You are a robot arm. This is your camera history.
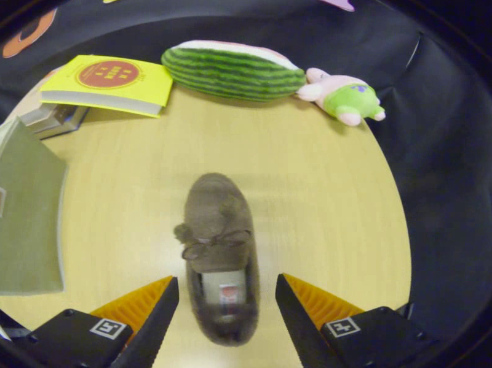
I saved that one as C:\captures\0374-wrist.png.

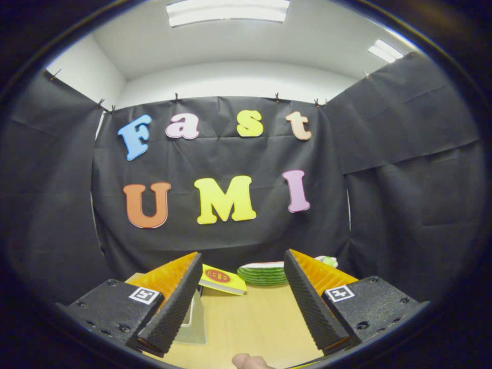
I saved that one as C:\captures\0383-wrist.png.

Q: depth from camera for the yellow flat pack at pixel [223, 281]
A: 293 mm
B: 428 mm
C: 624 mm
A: C
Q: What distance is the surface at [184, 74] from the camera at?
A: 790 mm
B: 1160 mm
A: B
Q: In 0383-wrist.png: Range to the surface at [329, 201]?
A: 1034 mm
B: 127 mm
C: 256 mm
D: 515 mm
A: A
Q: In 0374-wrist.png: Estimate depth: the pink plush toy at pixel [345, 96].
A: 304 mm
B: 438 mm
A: A
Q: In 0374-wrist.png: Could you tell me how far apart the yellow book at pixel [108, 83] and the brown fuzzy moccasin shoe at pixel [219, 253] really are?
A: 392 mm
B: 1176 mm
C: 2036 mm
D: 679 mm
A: A
